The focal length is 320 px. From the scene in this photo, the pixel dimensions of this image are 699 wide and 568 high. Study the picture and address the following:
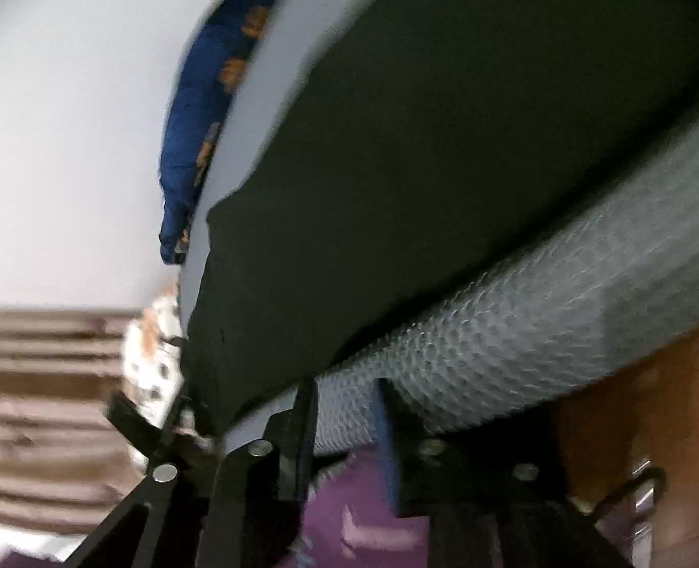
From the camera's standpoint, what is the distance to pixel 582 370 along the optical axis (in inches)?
2.58

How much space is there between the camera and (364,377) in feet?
0.449

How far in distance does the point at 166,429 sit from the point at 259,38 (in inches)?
22.82

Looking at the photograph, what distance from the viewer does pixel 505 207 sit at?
3.48 inches

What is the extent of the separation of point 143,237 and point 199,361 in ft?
2.159

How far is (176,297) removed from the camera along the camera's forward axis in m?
0.886

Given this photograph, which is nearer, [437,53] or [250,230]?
[437,53]

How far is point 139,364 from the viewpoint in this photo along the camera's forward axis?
86.9cm

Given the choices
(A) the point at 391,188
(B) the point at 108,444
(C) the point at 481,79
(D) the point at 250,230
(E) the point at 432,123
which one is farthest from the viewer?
(B) the point at 108,444

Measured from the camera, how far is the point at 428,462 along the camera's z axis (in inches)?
2.87

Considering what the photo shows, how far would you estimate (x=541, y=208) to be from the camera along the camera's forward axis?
7.9cm

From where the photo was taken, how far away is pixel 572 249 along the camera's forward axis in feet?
0.225

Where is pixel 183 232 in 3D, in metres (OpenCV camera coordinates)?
(-0.428, -0.139, 0.733)

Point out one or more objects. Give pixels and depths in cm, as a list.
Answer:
- mattress (549, 327): 7.3 cm
- pants (447, 189): 10.7 cm

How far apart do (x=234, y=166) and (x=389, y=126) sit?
32.0 centimetres

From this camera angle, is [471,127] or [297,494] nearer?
[297,494]

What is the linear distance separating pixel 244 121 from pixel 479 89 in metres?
0.368

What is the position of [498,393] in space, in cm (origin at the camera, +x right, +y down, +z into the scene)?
(4.8, 3.4, 8.9)
